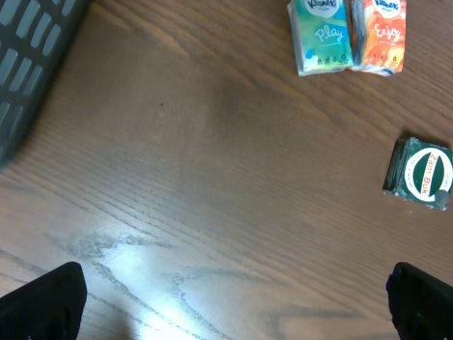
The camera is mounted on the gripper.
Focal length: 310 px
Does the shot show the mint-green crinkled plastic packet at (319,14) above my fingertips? yes
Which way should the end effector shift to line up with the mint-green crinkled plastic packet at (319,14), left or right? right
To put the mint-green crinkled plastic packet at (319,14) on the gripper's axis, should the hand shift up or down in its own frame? up
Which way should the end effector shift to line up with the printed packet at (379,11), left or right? right
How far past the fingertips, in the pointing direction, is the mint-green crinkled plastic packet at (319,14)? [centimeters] 26.4 centimeters
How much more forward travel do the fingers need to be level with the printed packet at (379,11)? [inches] 10.6 inches
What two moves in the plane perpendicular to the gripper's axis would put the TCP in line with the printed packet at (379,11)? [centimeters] 14.1 centimeters right, then 7.9 centimeters up
